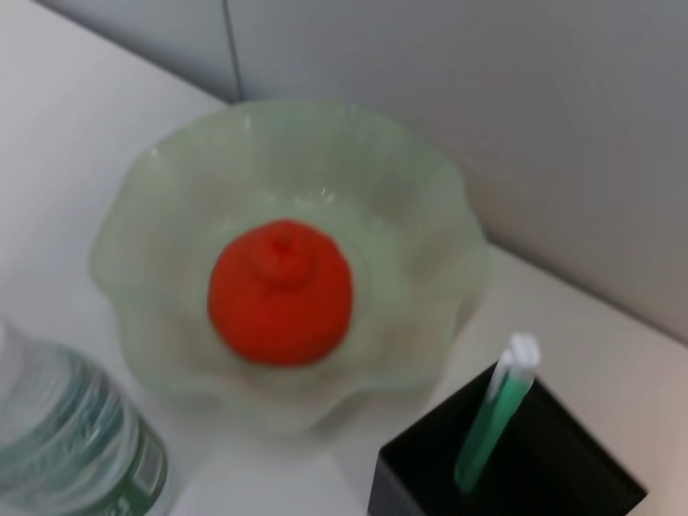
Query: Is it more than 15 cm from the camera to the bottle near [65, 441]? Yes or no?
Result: yes
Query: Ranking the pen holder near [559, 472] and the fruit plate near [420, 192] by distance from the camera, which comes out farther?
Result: The fruit plate.
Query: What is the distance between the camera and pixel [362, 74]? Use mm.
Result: I'd say 405 mm.
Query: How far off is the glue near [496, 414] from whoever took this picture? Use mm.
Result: It's 267 mm away.
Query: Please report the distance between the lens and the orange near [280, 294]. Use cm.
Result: The depth is 34 cm.
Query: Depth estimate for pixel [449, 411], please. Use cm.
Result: The camera is 25 cm from pixel [449, 411].
